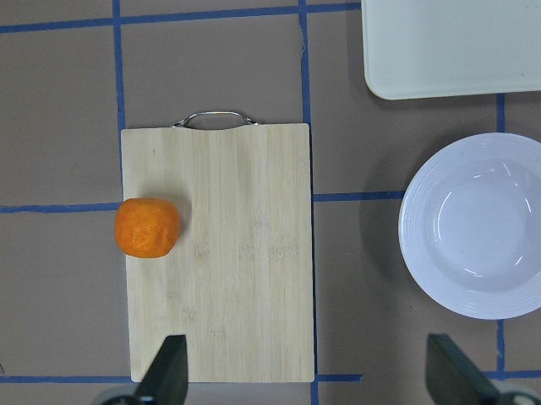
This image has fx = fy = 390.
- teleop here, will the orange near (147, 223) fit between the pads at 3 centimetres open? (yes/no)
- no
